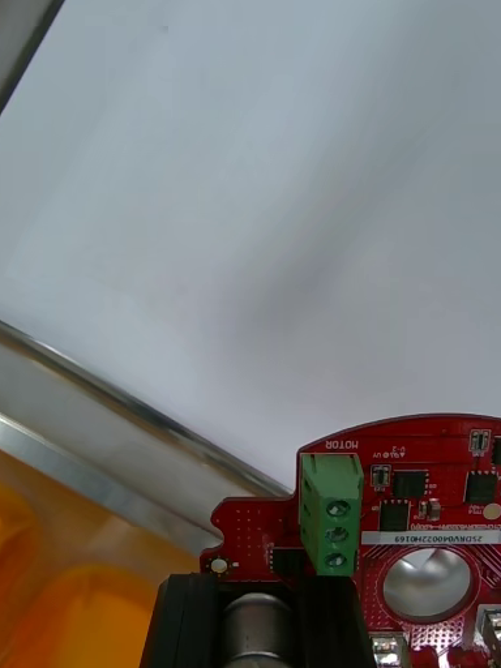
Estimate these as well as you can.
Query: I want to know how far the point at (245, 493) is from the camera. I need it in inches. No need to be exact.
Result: approx. 7 inches
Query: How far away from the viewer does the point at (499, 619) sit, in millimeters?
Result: approx. 110 millimeters
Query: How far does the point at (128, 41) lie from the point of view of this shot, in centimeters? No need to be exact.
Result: approx. 15 centimeters
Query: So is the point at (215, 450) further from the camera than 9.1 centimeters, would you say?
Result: yep
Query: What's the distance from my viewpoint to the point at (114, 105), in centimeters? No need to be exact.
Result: approx. 15 centimeters
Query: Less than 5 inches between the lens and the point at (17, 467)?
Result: nope
